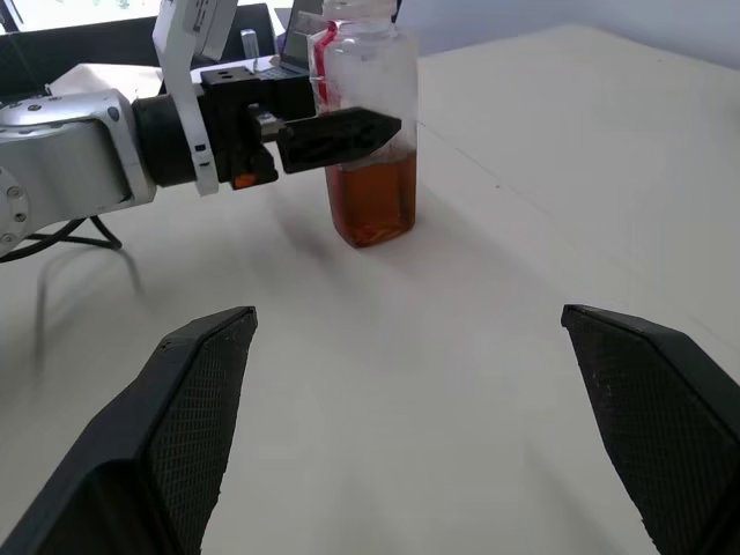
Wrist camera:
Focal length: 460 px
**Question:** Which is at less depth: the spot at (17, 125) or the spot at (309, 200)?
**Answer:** the spot at (17, 125)

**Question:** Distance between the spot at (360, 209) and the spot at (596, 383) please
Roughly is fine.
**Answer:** 22 centimetres

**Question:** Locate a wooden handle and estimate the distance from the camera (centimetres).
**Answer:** wooden handle not visible

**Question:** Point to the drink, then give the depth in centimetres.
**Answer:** (374, 200), 29 centimetres

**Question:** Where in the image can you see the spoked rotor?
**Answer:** not in view

